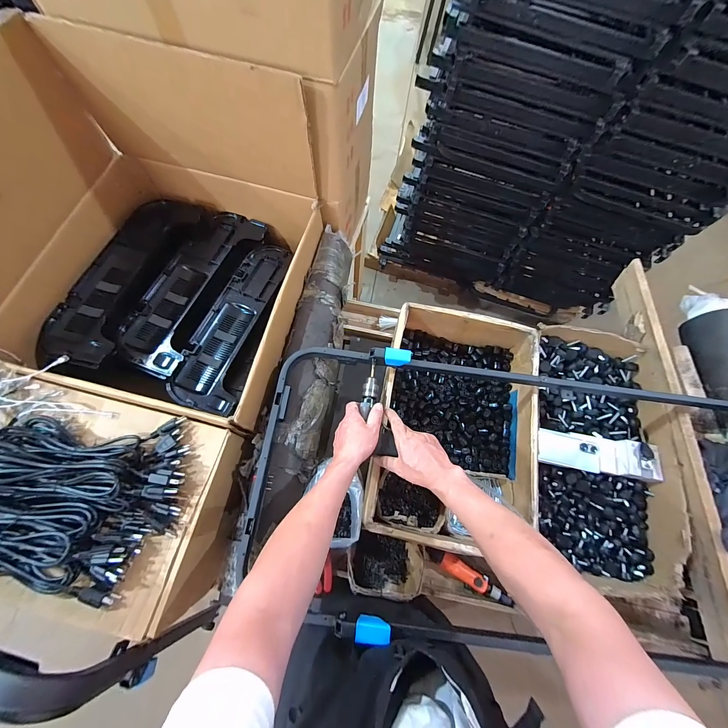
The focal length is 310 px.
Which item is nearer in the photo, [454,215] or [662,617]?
[662,617]

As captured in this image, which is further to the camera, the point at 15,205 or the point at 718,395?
the point at 718,395

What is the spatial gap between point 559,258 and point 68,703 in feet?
7.10

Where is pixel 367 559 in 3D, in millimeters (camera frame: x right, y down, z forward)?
(9, 475, 761)

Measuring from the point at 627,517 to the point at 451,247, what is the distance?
4.554 feet

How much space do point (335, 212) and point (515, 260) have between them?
0.94 m

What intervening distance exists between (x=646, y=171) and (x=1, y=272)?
223.9 centimetres

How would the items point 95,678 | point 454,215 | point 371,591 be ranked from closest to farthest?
point 95,678 < point 371,591 < point 454,215

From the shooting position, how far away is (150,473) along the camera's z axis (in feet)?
1.79

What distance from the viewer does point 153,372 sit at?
715 mm

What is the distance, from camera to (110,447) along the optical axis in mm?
563

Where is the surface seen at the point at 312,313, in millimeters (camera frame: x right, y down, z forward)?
(-124, -119, 748)

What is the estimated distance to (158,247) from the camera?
0.81 m

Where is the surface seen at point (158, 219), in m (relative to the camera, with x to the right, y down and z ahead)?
(-0.532, -0.372, 0.810)

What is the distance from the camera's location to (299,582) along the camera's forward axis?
41.5 centimetres

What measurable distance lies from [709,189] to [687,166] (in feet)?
0.55

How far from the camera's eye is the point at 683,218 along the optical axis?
1.20m

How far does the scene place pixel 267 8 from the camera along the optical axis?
474 mm

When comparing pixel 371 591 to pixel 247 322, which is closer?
pixel 371 591

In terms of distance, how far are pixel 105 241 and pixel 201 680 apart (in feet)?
3.08

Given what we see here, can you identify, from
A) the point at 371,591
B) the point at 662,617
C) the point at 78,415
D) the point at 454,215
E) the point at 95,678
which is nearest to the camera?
the point at 95,678

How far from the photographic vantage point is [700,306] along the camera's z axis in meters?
0.87

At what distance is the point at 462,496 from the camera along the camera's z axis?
500 millimetres
